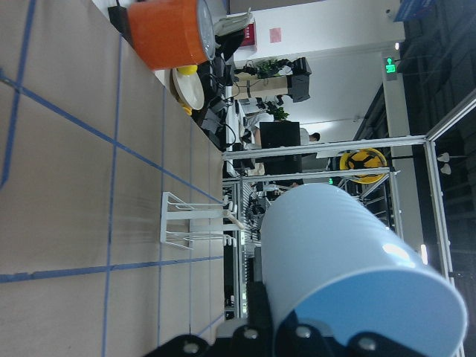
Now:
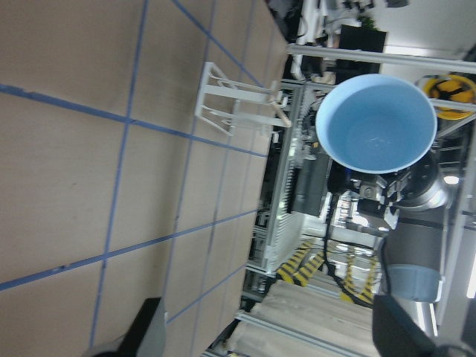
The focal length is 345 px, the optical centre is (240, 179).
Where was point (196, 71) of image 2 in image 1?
[157, 203]
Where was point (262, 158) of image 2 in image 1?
[220, 259]
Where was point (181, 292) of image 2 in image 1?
out of view
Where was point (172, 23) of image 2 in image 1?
[134, 171]
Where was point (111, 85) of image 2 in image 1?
[93, 242]
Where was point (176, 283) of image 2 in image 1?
out of view
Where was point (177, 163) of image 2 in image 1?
[151, 292]
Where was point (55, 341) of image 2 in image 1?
out of view
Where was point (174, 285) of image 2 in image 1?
out of view
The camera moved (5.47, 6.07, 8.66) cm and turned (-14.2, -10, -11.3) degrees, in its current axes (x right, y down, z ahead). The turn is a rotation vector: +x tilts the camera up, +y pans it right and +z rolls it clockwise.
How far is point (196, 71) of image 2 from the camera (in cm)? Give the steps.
Match in image 1: (157, 203)
Lens distortion: small
Corrected for the turn = (157, 203) rotated by (14.2, 10, 11.3) degrees = (223, 107)
Parallax in y = 107 - 71 = 36 px
Pixels from centre = 107 - 179 = -72 px
Depth = (focal length · move down - pixels from centre · move ahead) / parallax = (345 · 6.07 - (-72) · 8.66) / 36 = (2094.15 - (-623.52)) / 36 = 2717.67 / 36 = 75.5 cm
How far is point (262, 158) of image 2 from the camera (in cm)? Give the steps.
Match in image 1: (220, 259)
Lens distortion: small
Corrected for the turn = (220, 259) rotated by (14.2, 10, 11.3) degrees = (273, 173)
Parallax in y = 173 - 158 = 15 px
Pixels from centre = 173 - 179 = -6 px
Depth = (focal length · move down - pixels from centre · move ahead) / parallax = (345 · 6.07 - (-6) · 8.66) / 15 = (2094.15 - (-51.96)) / 15 = 2146.11 / 15 = 143.1 cm
